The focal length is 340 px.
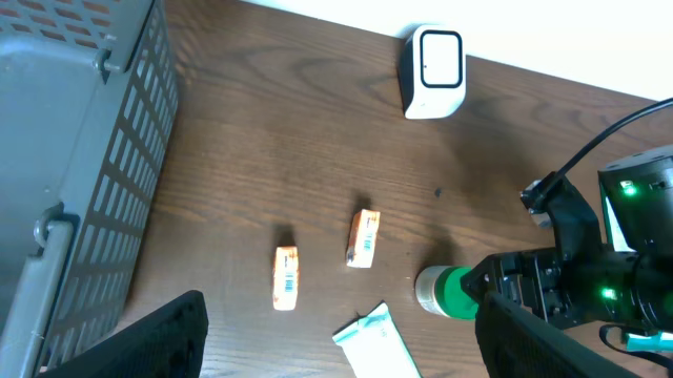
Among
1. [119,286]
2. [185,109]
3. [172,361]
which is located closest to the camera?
[172,361]

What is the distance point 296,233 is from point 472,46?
0.452m

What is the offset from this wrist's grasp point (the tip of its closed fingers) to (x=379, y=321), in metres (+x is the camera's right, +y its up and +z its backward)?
(0.056, -0.148, -0.371)

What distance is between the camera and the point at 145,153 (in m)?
0.334

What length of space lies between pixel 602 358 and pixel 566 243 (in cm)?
27.6

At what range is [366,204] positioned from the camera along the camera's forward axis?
20.24 inches

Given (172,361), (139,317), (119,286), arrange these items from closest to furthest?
(172,361)
(119,286)
(139,317)

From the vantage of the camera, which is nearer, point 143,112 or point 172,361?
point 172,361

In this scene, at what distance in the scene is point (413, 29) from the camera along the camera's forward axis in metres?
0.575

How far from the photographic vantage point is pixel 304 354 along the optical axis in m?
0.449

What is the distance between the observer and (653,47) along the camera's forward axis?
1.845 ft

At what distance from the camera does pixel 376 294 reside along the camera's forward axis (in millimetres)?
489

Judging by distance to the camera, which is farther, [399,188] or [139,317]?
[399,188]

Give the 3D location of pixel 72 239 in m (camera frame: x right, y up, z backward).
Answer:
(-0.171, -0.033, -0.217)

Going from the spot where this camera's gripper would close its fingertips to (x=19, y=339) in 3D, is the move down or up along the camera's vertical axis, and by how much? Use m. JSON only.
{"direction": "down", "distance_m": 0.052}

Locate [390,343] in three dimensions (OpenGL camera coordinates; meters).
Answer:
(0.070, -0.209, -0.458)

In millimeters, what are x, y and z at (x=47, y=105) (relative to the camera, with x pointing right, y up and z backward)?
(-374, 108, -435)

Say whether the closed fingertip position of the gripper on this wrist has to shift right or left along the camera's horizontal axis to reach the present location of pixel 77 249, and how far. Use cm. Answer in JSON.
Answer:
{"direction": "left", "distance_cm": 17.2}

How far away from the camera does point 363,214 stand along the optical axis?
1.493 feet

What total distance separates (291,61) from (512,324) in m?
0.526

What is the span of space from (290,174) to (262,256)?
122 millimetres

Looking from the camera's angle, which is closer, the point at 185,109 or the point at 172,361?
the point at 172,361

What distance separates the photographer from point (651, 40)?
54.7 cm

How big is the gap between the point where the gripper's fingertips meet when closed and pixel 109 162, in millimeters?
235

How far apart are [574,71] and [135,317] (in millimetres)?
829

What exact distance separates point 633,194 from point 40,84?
63.1 cm

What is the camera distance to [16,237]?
0.397m
